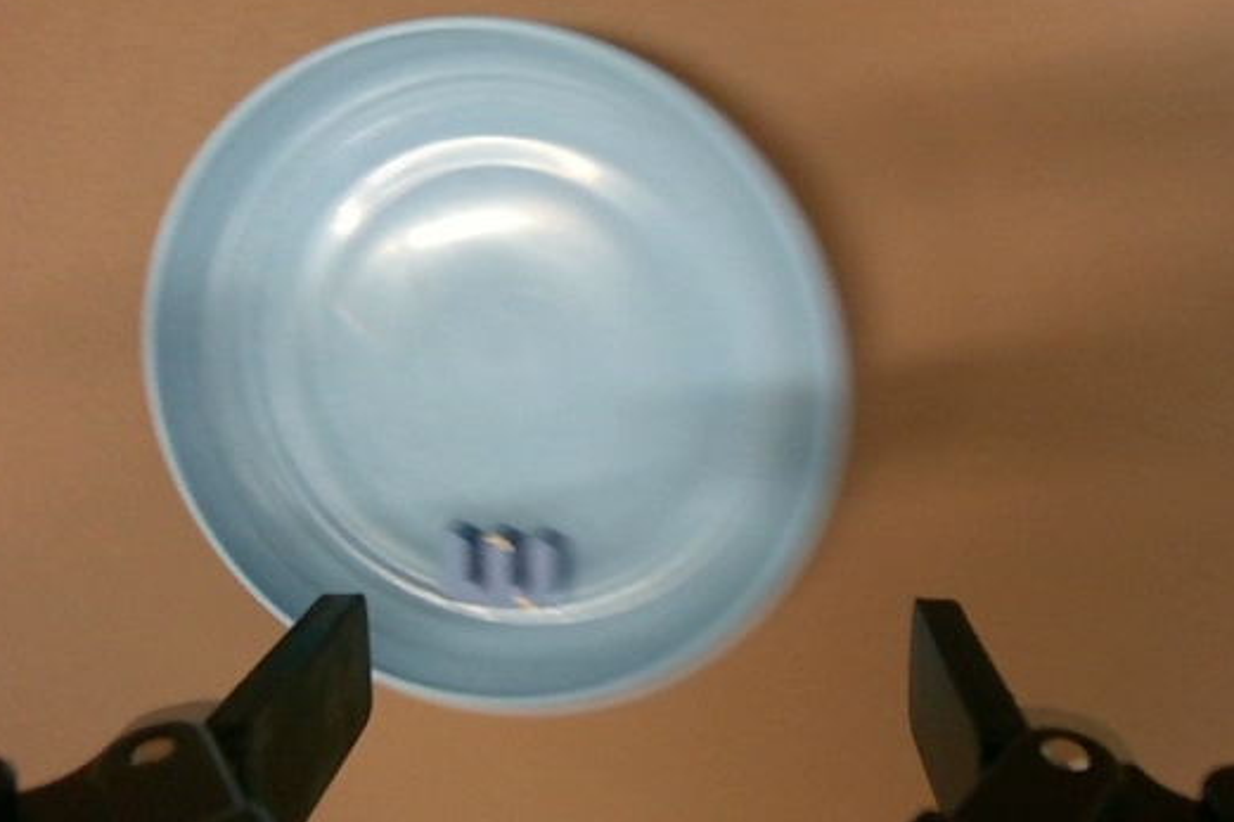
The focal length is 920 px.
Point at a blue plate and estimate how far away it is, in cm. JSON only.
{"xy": [503, 318], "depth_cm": 27.3}
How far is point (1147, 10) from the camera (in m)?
0.241
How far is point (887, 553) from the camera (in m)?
0.278
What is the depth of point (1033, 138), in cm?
25.0
